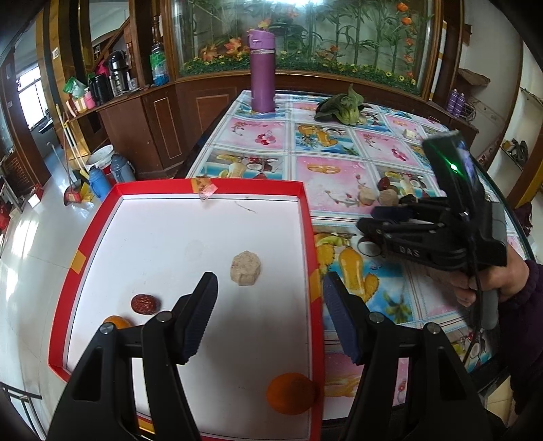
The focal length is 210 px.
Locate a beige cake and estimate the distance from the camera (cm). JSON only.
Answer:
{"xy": [245, 268], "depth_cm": 17.3}

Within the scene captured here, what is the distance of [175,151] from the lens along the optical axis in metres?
1.393

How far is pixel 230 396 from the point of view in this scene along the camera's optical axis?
4.61 inches

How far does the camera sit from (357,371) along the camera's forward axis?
134 mm

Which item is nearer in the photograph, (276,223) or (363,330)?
(363,330)

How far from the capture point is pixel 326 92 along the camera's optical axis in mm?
1084

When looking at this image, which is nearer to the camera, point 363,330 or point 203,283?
point 363,330

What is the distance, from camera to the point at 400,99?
1039 millimetres

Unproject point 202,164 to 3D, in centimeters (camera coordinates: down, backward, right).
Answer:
(-9.2, -30.5, -10.4)

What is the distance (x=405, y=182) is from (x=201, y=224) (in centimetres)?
33.7

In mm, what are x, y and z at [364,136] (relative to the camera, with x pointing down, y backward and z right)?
(-198, -411, 217)

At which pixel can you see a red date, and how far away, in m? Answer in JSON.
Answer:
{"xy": [145, 303], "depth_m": 0.148}

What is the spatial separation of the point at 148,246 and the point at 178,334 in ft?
0.558

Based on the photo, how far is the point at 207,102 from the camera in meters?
1.167

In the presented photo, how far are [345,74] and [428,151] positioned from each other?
1.349m

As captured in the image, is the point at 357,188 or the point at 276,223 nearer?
the point at 276,223

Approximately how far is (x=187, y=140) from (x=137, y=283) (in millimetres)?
1480

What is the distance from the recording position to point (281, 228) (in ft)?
0.740

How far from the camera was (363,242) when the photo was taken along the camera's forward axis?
228 mm
